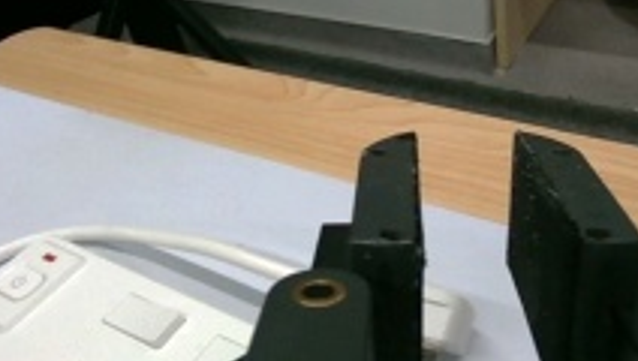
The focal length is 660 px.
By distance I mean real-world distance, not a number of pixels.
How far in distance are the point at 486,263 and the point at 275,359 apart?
21.2 cm

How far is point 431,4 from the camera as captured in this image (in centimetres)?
145.5

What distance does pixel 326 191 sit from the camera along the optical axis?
31.6 cm

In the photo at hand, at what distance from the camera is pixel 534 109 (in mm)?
1350

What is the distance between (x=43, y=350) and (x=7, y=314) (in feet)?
0.084

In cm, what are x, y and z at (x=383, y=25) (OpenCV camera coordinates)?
(16.0, -37.7, 156.7)

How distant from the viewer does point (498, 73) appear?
1.473 metres

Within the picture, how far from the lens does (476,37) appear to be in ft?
4.751

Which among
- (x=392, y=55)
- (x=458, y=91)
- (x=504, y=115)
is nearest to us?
(x=504, y=115)

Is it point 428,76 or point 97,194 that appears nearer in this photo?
point 97,194

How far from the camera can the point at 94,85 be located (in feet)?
1.589

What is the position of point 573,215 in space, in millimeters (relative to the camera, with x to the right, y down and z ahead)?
(30, 4, 74)

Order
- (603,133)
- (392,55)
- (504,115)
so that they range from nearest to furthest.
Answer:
(603,133), (504,115), (392,55)

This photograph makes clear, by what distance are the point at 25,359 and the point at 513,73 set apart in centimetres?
137.3

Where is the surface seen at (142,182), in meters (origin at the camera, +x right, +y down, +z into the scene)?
(-0.088, 0.000, 0.351)

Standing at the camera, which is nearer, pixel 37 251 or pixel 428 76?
pixel 37 251

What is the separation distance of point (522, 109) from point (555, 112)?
71 millimetres

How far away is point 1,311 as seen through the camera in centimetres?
25.9

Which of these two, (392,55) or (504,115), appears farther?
(392,55)

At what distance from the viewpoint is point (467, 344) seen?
0.235 meters

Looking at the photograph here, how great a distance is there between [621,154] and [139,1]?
1.232 metres

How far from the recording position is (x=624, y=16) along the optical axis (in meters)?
1.561
